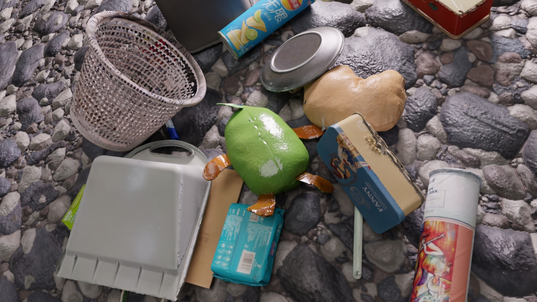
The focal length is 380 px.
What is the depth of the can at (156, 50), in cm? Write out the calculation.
Edges: (134, 25), (181, 71)
Real size ≈ 14.3 cm
Size in pixels = √((181 - 134)² + (71 - 25)²) = 66 px
Depth = focal length × real size / size in pixels = 380 × 14.3 / 66 = 82.3 cm
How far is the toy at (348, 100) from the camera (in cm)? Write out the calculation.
Edges: (304, 94), (406, 101)
Real size ≈ 18.0 cm
Size in pixels = √((406 - 304)² + (101 - 94)²) = 102 px
Depth = focal length × real size / size in pixels = 380 × 18.0 / 102 = 67.1 cm
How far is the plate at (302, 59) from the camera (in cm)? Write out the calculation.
Edges: (262, 83), (343, 34)
Real size ≈ 18.0 cm
Size in pixels = √((343 - 262)² + (83 - 34)²) = 95 px
Depth = focal length × real size / size in pixels = 380 × 18.0 / 95 = 72.0 cm
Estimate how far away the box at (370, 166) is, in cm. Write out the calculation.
Edges: (335, 123), (403, 220)
Real size ≈ 17.7 cm
Size in pixels = √((403 - 335)² + (220 - 123)²) = 118 px
Depth = focal length × real size / size in pixels = 380 × 17.7 / 118 = 57.0 cm
